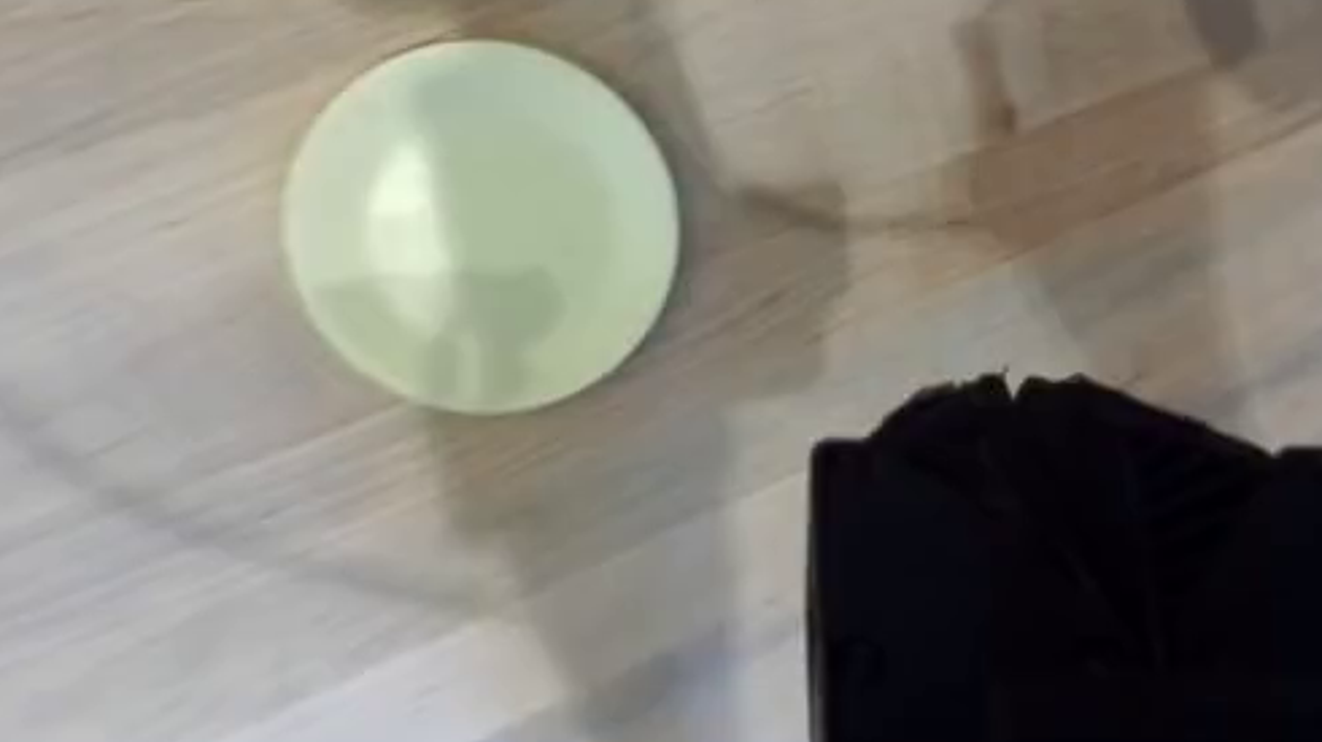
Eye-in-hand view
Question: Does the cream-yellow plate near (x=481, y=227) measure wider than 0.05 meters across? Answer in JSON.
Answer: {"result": true}

